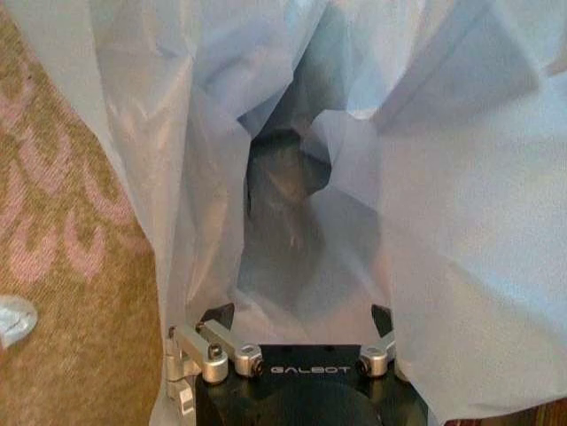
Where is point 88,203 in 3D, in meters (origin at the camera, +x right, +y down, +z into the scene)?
(-0.263, -0.015, 0.380)

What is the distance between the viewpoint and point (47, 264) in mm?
362

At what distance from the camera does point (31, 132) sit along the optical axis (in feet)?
1.143

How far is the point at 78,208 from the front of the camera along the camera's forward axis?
37.5cm

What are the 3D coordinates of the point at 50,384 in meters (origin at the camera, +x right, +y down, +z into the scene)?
(-0.302, 0.159, 0.368)

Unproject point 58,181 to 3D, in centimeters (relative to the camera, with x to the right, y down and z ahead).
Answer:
(-29.0, -3.6, 36.3)

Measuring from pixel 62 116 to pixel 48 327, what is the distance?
20.2cm

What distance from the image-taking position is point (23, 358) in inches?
13.91

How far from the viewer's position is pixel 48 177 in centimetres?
35.9

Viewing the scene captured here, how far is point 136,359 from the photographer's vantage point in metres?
0.417

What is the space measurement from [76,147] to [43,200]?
0.062 meters

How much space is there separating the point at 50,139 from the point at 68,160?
0.026m

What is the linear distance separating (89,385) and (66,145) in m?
0.242

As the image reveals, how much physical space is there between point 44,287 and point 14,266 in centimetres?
3.5

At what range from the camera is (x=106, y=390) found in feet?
1.310

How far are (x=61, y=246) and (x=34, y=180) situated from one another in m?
0.067

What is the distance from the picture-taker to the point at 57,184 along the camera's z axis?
36.3 centimetres

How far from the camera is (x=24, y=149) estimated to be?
0.346m
